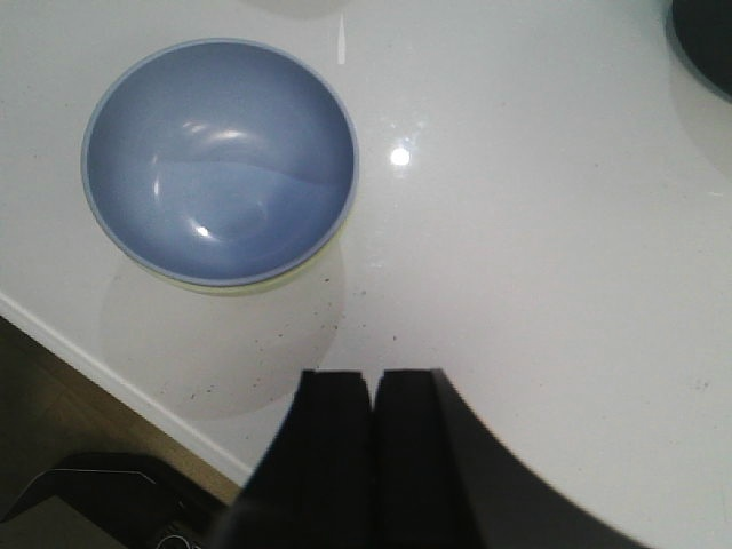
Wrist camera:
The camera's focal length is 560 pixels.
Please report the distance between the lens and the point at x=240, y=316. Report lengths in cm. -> Approximately 32.8 cm.
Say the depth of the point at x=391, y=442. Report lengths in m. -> I'd say 0.092 m.
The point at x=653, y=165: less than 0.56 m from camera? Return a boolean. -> true
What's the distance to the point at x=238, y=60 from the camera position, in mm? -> Roughly 306 mm.
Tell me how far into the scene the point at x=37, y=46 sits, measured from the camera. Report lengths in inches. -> Its depth is about 15.5 in.
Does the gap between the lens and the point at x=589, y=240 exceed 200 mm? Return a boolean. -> true
